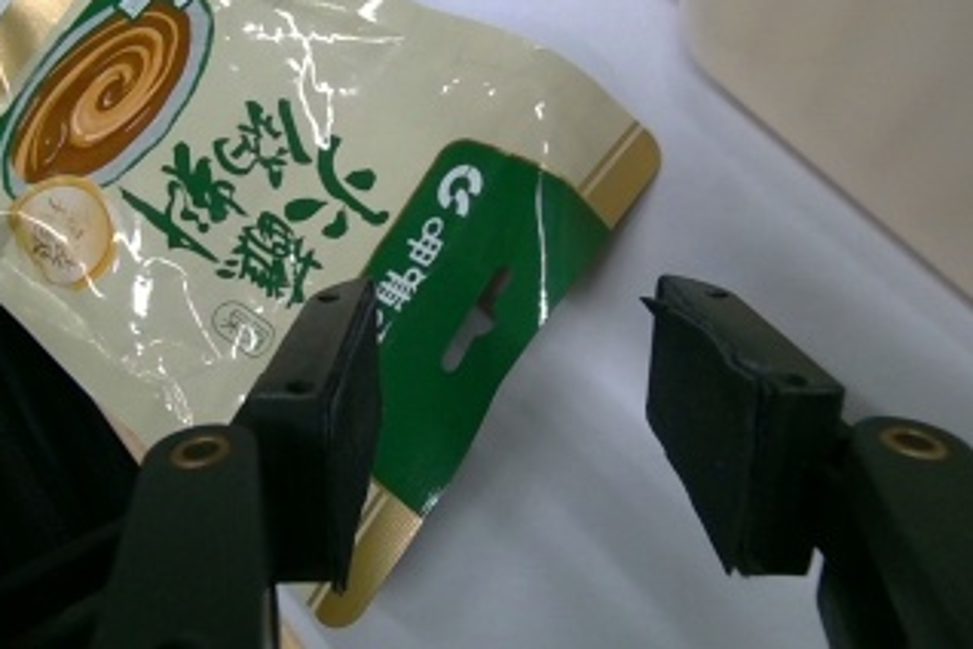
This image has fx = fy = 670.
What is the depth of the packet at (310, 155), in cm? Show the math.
True size ≈ 13.0 cm
Opposite edges: (103, 409), (428, 11)
Size in the image = √((428 − 103)² + (409 − 11)²) = 514 px
Distance = focal length × true size ÷ size in the image = 670 × 13.0 ÷ 514 = 16.9 cm
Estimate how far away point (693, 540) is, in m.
0.132
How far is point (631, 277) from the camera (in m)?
0.149
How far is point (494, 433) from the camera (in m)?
0.145
